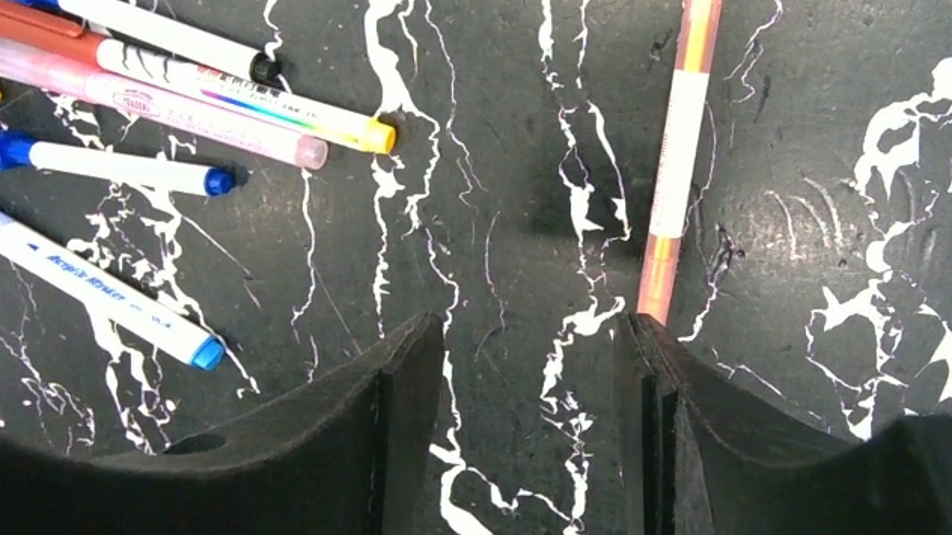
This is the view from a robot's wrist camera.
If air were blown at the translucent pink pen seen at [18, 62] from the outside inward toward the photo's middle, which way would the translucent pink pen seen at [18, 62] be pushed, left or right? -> right
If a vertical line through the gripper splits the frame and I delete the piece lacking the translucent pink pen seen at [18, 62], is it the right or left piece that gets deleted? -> right
